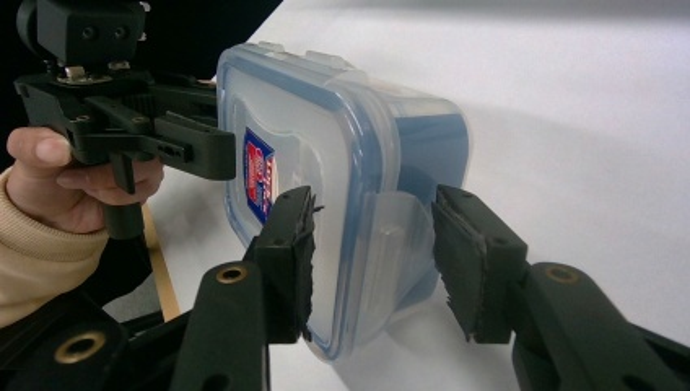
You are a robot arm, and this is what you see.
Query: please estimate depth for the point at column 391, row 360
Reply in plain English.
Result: Estimated at 14.7 cm.
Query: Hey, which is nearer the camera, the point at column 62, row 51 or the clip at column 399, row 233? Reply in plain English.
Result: The clip at column 399, row 233, by the look of it.
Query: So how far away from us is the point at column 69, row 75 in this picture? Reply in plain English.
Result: Its depth is about 19.9 cm.
